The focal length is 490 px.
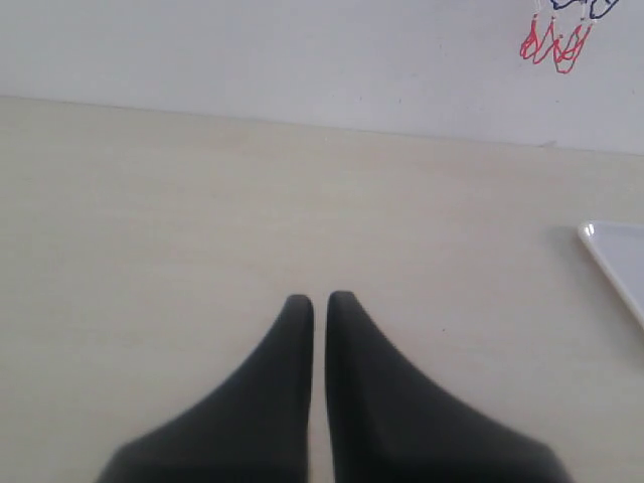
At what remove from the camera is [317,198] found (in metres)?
0.527

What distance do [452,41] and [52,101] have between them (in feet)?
1.749

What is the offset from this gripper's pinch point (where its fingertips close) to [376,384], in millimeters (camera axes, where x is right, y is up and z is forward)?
(7, 5, -40)

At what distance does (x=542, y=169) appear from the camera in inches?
25.68

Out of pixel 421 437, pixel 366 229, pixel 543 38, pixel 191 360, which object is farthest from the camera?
pixel 543 38

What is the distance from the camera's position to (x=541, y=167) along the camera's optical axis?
65.5 centimetres

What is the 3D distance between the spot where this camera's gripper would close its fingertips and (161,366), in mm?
247

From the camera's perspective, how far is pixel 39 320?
0.355 metres

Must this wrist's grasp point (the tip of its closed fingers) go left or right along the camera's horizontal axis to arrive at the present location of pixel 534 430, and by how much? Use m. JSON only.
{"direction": "right", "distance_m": 0.135}

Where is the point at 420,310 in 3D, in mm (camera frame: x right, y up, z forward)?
(81, -74, 400)

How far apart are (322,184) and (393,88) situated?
0.197m

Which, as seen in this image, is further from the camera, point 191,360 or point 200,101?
point 200,101

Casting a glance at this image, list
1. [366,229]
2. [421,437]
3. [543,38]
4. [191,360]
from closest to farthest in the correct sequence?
[421,437], [191,360], [366,229], [543,38]

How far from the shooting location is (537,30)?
24.22 inches

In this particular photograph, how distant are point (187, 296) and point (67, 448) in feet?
0.434

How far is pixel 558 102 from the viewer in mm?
676

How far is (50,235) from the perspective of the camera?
1.413ft

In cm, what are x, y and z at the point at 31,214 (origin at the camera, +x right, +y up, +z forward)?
(-26.1, 0.4, 45.2)

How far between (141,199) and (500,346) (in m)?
0.353

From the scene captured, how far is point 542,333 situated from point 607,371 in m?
0.049

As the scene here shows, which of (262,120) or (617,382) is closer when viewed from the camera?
(617,382)

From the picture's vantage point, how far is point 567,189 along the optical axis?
610 millimetres

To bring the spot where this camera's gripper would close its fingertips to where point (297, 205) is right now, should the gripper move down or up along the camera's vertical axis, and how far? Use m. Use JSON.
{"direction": "up", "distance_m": 0.046}

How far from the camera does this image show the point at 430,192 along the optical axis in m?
0.568

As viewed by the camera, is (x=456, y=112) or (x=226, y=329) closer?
(x=226, y=329)

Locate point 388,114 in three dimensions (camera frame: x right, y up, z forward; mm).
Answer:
(95, 145, 685)

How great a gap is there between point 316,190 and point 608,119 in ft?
1.446
